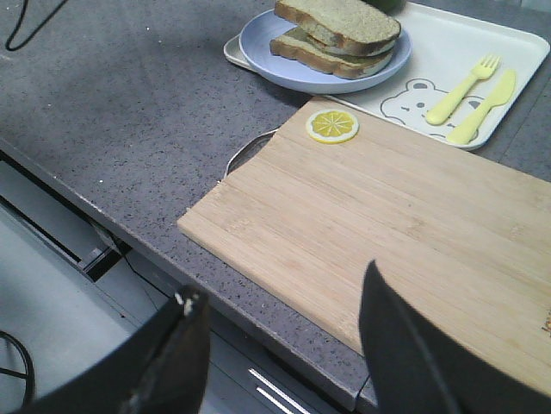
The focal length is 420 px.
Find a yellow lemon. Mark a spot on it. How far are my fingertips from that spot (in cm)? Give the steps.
Where the fingertips would meet: pixel (283, 313), depth ≈ 11.7 cm
Yellow lemon: pixel (330, 125), depth ≈ 47.3 cm
Ahead = object depth − fingertip depth = 47.3 − 11.7 = 35.6 cm
Right of the fingertips ≈ 6.1 cm
Down from the fingertips ≈ -11.1 cm
Distance = √(ahead² + right² + down²) = √(35.6² + 6.1² + (-11.1)²) = 37.8 cm
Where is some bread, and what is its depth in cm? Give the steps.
Position in the image: (291, 45)
Edges: (272, 40), (382, 68)
Size in pixels = √((382 − 272)² + (68 − 40)²) = 114 px
Actual size ≈ 15.0 cm
Distance = focal length × actual size / size in pixels = 420 × 15.0 / 114 = 55.3 cm
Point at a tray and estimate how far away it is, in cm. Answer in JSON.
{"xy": [450, 40], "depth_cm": 59.3}
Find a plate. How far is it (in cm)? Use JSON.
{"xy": [256, 38], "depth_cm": 59.0}
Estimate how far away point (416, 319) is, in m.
0.089
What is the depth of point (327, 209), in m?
0.400
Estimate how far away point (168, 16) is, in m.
0.713
